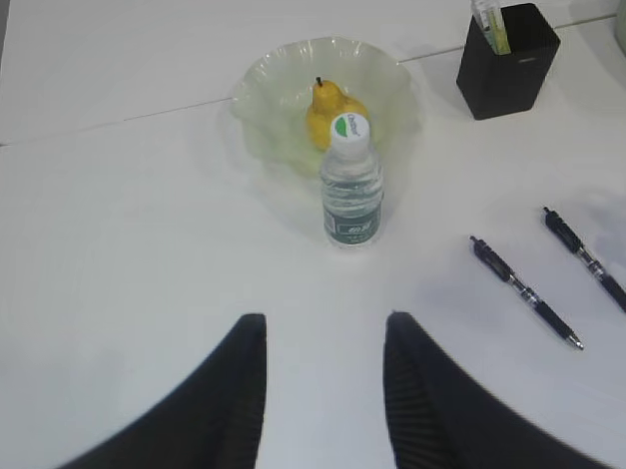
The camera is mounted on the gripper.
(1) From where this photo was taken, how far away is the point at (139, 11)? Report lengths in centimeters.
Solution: approx. 76.1 centimeters
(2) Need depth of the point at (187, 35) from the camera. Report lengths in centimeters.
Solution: approx. 72.6 centimeters
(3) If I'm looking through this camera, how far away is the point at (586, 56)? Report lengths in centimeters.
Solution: approx. 64.6 centimeters
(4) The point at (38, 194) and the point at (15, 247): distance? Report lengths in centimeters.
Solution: approx. 7.4 centimeters
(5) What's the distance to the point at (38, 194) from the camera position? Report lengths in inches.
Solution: approx. 23.6 inches
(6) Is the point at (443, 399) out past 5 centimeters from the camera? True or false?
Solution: true
